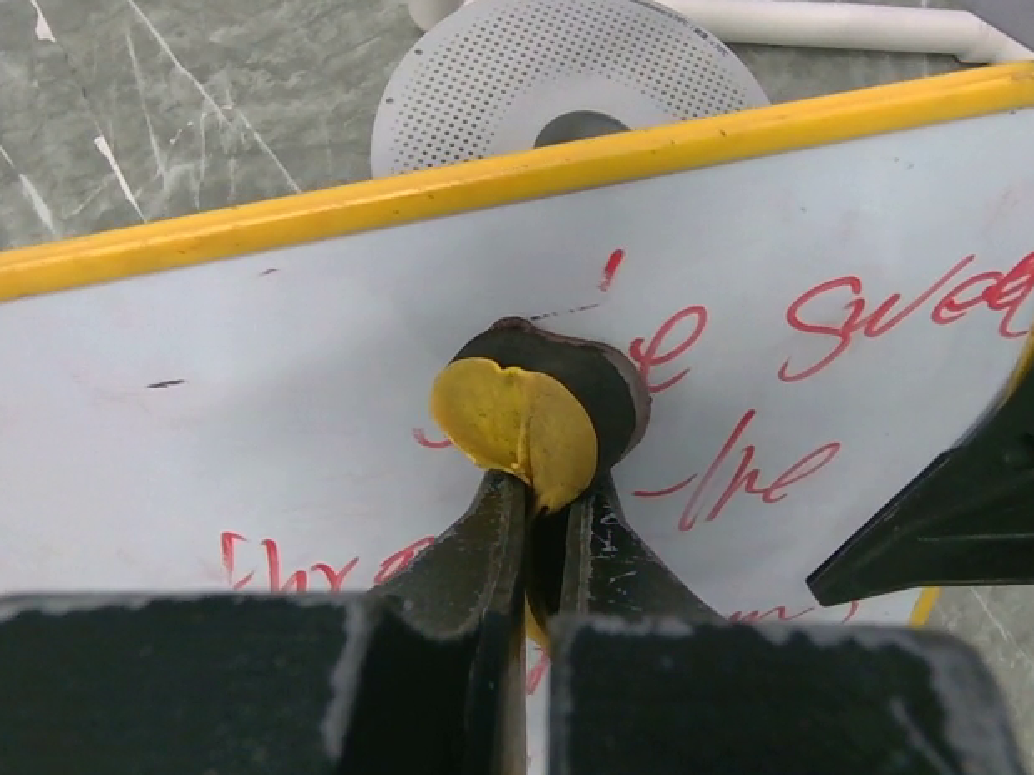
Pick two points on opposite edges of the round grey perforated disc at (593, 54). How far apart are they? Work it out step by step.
Actual size ≈ 16.4 cm
Opposite edges: (385, 93), (707, 33)
Apparent size = √((707 - 385)² + (93 - 33)²) = 328 px
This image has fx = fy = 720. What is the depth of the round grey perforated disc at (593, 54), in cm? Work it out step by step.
Distance = focal length × actual size / apparent size = 720 × 16.4 / 328 = 36.0 cm
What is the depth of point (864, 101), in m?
0.115
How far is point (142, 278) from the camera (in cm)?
11.3
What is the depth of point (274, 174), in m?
0.384
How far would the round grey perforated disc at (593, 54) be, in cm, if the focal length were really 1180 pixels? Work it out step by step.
Distance = focal length × actual size / apparent size = 1180 × 16.4 / 328 = 59.0 cm
